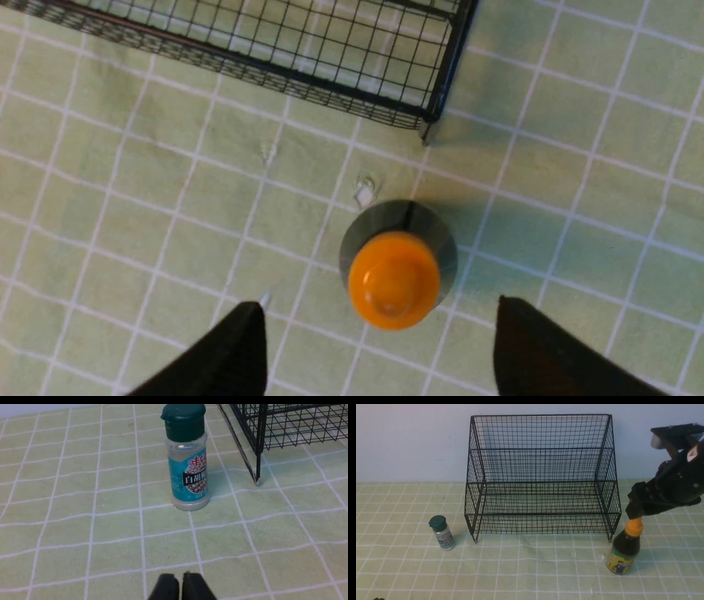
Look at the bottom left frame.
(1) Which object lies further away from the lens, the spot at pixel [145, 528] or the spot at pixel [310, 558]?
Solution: the spot at pixel [145, 528]
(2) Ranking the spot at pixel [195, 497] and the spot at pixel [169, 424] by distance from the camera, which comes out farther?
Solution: the spot at pixel [195, 497]
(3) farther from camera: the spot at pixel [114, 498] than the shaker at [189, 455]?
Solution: yes
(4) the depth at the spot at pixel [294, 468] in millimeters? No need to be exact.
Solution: 381 mm
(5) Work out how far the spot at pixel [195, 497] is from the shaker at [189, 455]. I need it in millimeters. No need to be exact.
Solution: 49 mm
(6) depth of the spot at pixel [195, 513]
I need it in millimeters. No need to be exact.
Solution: 343 mm
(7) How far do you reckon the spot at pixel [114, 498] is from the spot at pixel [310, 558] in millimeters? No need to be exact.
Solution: 200 mm
